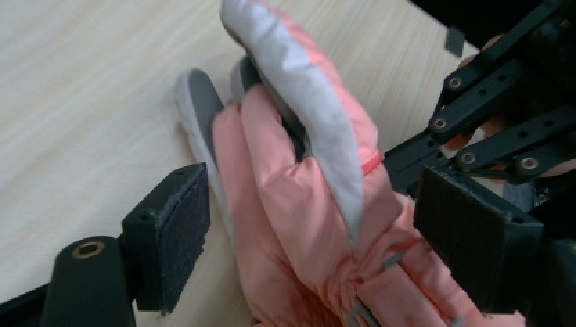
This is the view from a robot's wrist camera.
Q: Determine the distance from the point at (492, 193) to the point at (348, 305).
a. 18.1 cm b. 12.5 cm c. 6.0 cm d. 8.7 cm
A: c
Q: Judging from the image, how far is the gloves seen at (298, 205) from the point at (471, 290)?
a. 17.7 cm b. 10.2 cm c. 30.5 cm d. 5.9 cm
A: d
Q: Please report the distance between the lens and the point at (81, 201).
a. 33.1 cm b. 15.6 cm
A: b
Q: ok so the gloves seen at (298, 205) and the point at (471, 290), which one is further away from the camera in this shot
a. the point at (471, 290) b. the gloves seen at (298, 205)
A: b
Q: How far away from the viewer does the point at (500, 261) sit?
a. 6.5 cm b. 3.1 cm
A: a
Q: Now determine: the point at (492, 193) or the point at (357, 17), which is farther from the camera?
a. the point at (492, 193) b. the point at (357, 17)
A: b
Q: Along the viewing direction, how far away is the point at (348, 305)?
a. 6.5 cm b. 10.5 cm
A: b
